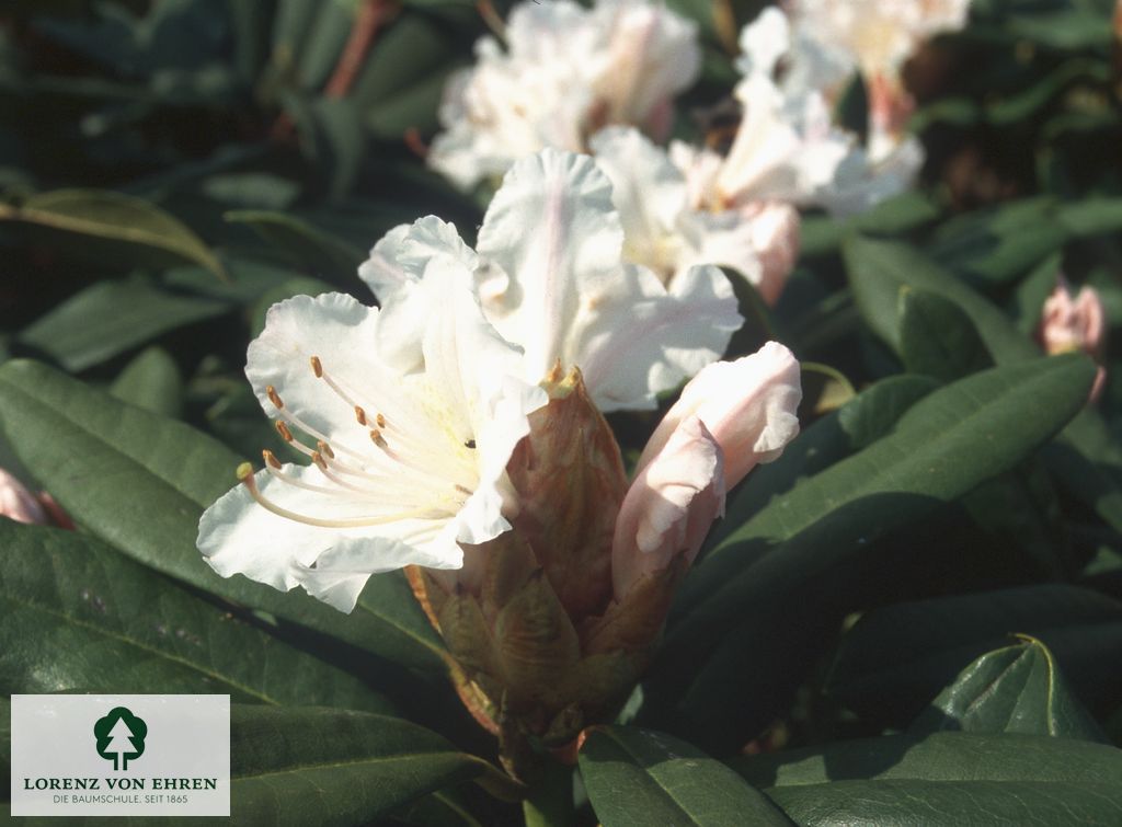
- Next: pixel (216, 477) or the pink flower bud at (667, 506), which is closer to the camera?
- Looks like the pink flower bud at (667, 506).
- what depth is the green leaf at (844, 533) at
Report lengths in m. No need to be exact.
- Roughly 0.34 m.
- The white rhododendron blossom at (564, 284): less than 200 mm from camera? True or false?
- False
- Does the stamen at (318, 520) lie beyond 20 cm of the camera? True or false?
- True
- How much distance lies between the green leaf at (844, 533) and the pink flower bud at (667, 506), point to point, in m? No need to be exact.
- Roughly 0.05 m.
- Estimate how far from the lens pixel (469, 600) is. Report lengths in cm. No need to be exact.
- About 32 cm from the camera.
